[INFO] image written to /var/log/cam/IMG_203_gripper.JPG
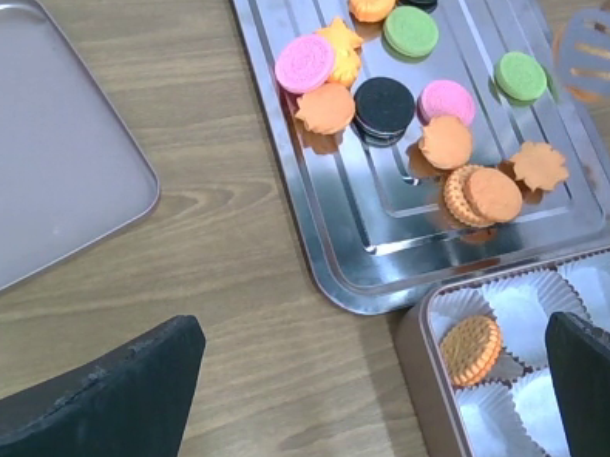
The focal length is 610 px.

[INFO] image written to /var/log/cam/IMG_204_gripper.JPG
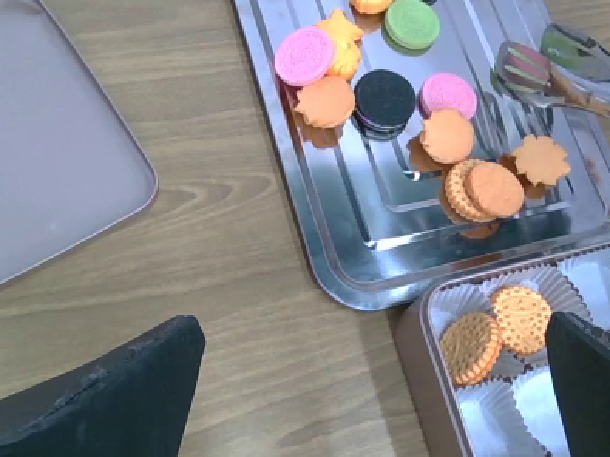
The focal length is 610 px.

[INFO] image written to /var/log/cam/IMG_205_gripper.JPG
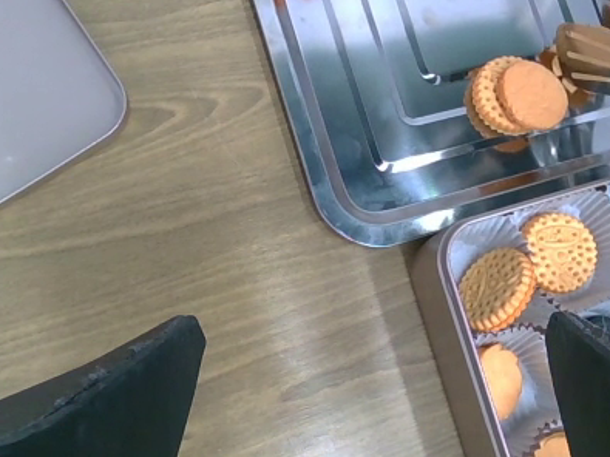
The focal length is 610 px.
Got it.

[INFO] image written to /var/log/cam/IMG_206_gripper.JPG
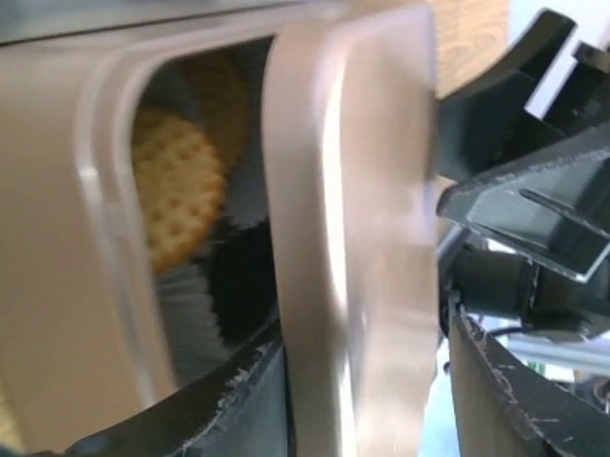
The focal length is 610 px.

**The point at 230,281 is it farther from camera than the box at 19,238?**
yes

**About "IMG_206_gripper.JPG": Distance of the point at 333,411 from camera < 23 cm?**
yes

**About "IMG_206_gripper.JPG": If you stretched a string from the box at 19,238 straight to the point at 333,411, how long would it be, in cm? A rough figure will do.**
8 cm

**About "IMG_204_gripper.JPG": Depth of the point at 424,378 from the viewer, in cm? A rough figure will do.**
35 cm

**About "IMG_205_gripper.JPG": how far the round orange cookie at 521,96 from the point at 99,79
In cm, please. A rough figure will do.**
23 cm

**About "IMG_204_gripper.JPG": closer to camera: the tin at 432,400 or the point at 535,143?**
the tin at 432,400

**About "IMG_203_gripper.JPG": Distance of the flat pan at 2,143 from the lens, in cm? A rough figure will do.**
39 cm

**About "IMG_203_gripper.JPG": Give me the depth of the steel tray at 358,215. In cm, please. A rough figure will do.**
42 cm

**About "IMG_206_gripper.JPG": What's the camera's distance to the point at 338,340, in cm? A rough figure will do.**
13 cm

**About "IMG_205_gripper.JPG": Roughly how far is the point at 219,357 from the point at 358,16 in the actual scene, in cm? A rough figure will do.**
21 cm

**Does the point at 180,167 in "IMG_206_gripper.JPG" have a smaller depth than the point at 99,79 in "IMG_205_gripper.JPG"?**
yes

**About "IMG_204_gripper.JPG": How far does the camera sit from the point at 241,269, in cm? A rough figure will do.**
39 cm

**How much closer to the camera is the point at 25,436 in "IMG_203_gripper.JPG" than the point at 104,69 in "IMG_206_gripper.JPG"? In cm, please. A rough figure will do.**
5 cm

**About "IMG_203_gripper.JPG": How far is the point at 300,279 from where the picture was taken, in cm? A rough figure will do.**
39 cm

